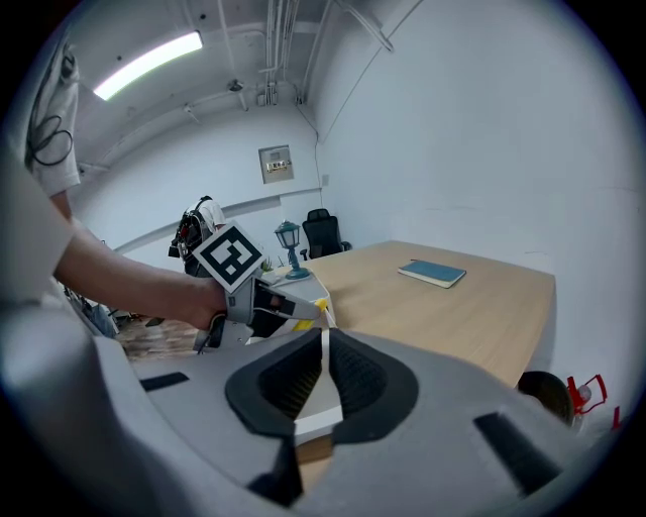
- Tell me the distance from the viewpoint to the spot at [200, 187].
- 1.89 m.
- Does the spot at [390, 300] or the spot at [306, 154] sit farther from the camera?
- The spot at [306, 154].
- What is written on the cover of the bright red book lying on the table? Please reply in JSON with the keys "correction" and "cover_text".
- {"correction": "The book on the table is blue, not bright red.", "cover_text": null}
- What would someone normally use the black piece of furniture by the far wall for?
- Sitting on.
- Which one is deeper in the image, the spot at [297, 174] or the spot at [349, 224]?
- The spot at [297, 174].
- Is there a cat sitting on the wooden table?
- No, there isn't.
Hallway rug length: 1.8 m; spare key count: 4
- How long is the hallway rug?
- The hallway rug is 1.8 m long.
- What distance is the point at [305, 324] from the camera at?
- 0.23 m.
